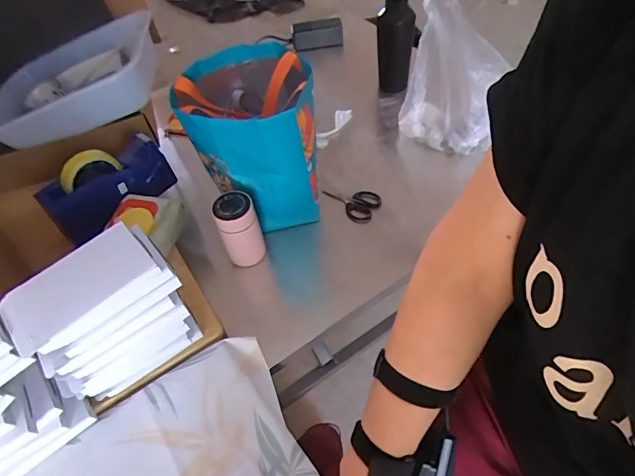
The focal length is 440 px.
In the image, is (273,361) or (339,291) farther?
(339,291)

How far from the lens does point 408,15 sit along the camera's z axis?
3.001 feet

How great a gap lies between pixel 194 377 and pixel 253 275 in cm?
20.6

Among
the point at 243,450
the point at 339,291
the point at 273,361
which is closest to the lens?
the point at 243,450

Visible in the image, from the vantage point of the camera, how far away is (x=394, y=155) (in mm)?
920

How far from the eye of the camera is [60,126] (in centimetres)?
107.7

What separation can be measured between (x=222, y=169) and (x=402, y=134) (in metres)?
0.417

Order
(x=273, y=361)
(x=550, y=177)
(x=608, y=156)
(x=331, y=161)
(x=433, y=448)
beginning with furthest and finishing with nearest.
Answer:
1. (x=331, y=161)
2. (x=273, y=361)
3. (x=433, y=448)
4. (x=550, y=177)
5. (x=608, y=156)

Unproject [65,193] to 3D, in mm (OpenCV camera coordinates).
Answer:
(-405, -72, 709)

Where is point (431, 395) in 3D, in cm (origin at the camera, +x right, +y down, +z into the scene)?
(10.1, 14.0, 39.2)

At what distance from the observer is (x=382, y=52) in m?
0.972

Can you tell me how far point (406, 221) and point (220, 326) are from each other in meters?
0.382

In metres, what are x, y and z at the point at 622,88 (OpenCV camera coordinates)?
(0.148, -0.072, 0.214)

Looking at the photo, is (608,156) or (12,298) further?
(12,298)

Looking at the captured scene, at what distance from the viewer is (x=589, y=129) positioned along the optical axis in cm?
23.5

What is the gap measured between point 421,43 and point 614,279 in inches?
27.79

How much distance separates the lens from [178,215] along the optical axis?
0.729 meters

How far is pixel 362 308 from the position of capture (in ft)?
2.308

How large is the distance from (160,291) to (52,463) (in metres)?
0.258

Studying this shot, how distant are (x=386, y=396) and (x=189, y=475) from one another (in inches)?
10.56

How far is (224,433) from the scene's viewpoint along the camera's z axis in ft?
1.801

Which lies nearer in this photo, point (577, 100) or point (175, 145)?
point (577, 100)

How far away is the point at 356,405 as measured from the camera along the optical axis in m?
1.105
